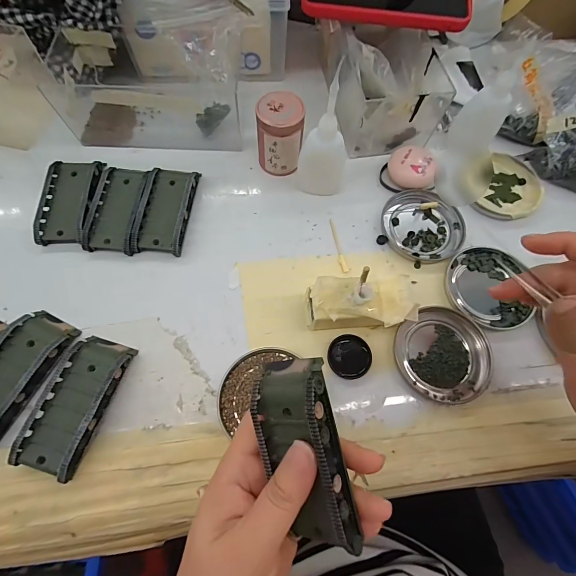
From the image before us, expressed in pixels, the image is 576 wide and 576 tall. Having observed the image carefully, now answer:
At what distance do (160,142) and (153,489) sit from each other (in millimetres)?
328

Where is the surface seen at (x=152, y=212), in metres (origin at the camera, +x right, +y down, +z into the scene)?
(-0.129, -0.072, 0.317)

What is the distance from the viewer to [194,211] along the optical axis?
33.3cm

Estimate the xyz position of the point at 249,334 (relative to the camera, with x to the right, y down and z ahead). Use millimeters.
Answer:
(-33, 40, 288)

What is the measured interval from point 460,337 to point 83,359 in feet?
1.019

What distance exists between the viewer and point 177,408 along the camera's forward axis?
263 millimetres

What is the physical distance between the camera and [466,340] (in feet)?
0.944

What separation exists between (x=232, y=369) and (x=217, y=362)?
17 millimetres

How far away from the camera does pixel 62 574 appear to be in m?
0.446

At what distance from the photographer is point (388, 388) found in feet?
0.893

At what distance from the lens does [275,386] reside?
0.185 meters

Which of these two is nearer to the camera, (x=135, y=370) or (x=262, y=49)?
(x=135, y=370)

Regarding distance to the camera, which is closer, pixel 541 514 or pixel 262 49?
pixel 262 49

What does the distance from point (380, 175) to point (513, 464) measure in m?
0.281

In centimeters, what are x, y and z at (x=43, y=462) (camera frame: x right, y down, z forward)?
(-17.0, 12.1, 23.2)

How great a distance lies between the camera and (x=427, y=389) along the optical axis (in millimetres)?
271

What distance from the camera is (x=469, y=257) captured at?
0.320 metres

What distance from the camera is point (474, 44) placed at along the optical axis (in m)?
0.433

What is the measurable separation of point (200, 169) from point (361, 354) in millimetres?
246

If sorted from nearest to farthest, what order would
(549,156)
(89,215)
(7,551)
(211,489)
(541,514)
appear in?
1. (211,489)
2. (7,551)
3. (89,215)
4. (549,156)
5. (541,514)

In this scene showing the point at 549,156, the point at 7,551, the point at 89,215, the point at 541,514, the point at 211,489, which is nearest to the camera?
the point at 211,489

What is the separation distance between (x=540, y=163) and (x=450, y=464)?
0.319m

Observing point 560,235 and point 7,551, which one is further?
point 7,551
